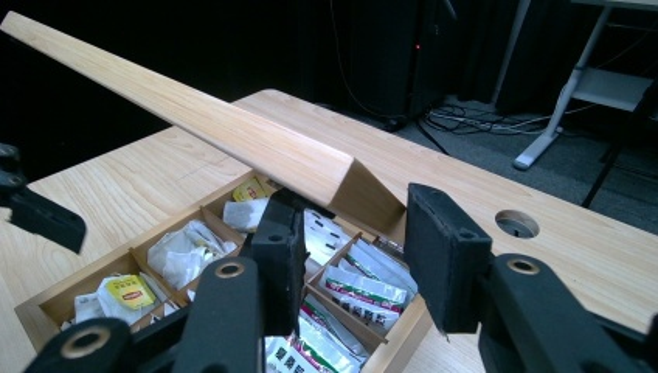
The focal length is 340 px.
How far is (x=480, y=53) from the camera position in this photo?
7.001ft

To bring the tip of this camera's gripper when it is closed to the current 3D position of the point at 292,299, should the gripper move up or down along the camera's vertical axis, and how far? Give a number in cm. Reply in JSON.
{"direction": "down", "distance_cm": 1.9}

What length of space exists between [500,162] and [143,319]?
180.3 cm

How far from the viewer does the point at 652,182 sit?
1554 mm

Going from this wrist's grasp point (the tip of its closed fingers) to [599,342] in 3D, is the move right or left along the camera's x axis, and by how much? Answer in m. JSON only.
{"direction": "right", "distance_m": 0.031}

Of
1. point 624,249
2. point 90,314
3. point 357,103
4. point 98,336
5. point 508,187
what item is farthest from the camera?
point 357,103

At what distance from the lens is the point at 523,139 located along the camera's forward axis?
189.8cm

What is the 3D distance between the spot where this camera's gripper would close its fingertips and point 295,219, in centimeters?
3.3

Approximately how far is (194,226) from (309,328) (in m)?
0.150

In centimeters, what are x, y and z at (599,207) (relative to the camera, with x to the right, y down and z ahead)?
(115.3, 9.0, 142.2)

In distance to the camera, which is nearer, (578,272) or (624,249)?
(578,272)

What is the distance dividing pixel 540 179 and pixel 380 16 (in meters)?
1.105

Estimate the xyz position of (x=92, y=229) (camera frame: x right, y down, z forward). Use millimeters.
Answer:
(-285, 52, 405)

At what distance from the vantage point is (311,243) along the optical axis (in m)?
0.303

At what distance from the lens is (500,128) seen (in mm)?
1996

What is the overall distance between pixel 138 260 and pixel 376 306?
198 mm

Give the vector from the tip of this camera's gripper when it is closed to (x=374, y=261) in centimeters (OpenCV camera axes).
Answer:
(2.9, 5.4, 16.0)

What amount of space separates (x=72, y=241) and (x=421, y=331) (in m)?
0.250

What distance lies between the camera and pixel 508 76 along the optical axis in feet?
6.782

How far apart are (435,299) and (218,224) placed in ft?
0.863

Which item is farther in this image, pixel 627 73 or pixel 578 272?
pixel 627 73

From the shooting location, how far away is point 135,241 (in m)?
0.288

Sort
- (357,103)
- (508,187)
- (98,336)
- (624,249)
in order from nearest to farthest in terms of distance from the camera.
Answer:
(98,336) → (624,249) → (508,187) → (357,103)

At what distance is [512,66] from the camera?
79.51 inches

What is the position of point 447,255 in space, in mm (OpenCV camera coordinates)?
(26, 15, 72)

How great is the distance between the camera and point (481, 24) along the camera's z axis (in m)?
2.026

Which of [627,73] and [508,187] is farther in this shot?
[627,73]
